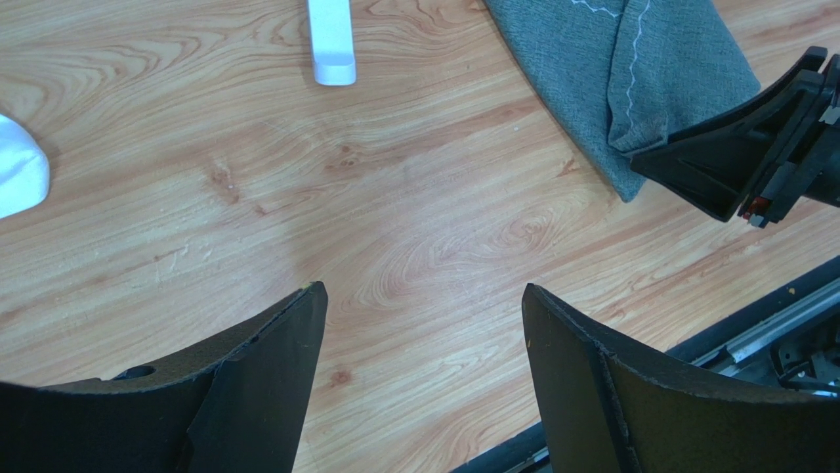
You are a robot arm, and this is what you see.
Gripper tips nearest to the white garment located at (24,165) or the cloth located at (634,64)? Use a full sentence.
Of the white garment located at (24,165) and the cloth located at (634,64), the one closer to the gripper's fingertips is the white garment.
